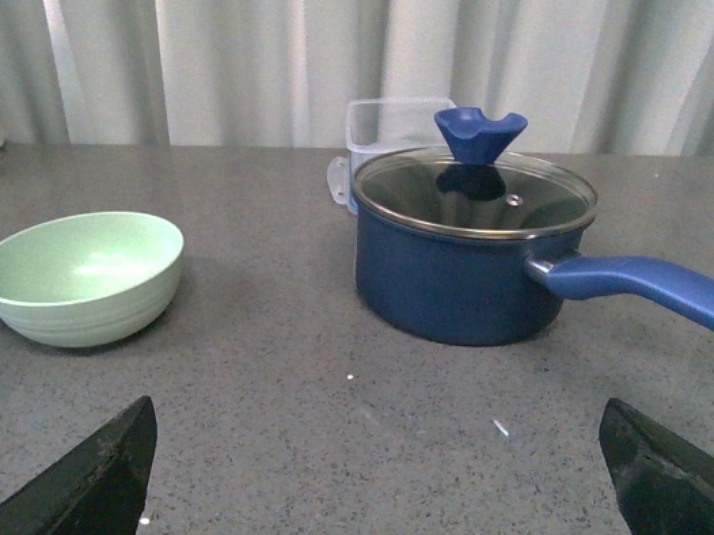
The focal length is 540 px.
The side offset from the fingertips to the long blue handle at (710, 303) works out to 17 cm to the right.
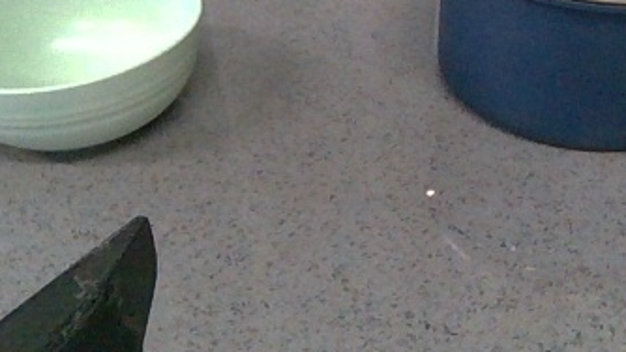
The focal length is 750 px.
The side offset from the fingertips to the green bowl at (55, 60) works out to 20 cm to the left.
